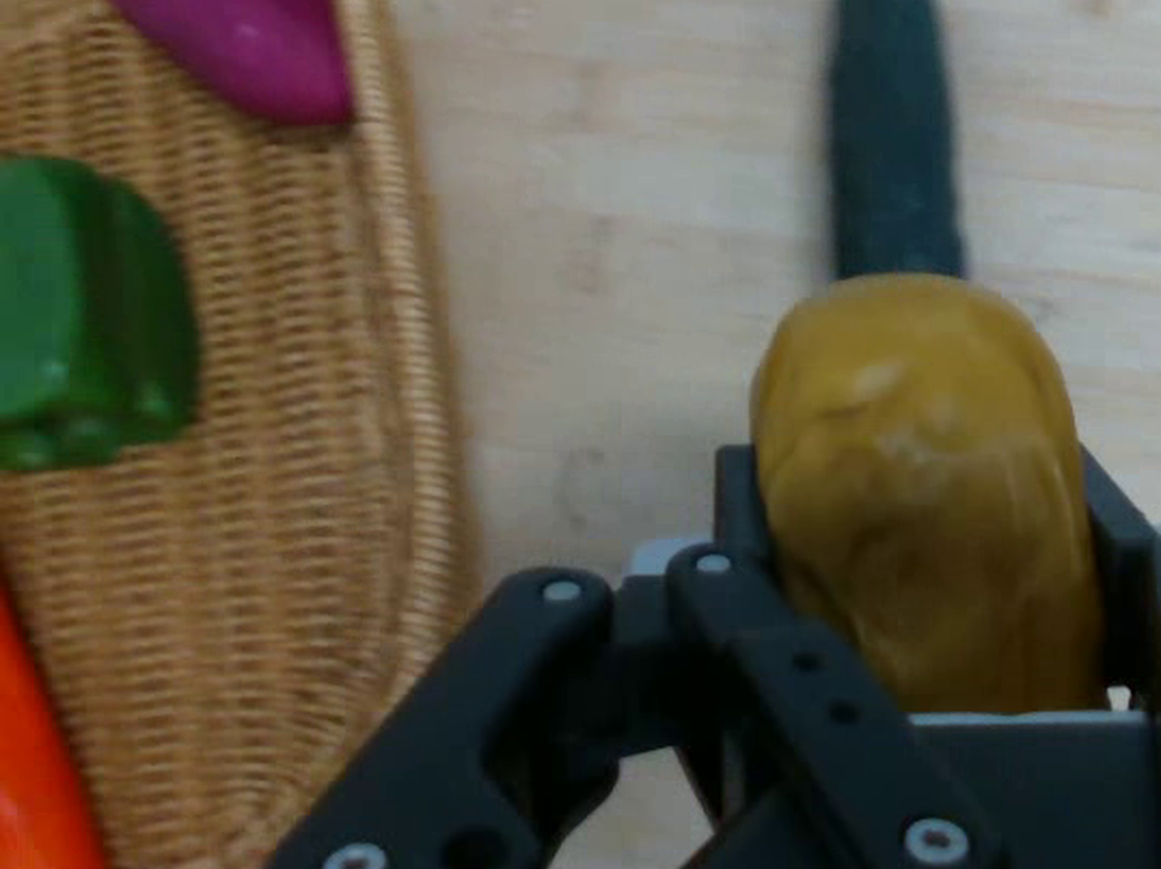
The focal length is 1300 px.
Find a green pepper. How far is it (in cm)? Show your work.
Location: (98, 324)
Edge pixels: (99, 173), (99, 462)
Size in the image = 462 - 173 = 289 px
True size ≈ 8.1 cm
Distance from the camera = focal length × true size / size in the image = 1300 × 8.1 / 289 = 36.4 cm
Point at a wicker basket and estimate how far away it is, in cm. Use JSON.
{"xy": [231, 594], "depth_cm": 37.3}
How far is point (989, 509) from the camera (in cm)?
15.6
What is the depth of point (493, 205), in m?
0.39
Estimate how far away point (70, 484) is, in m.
0.39
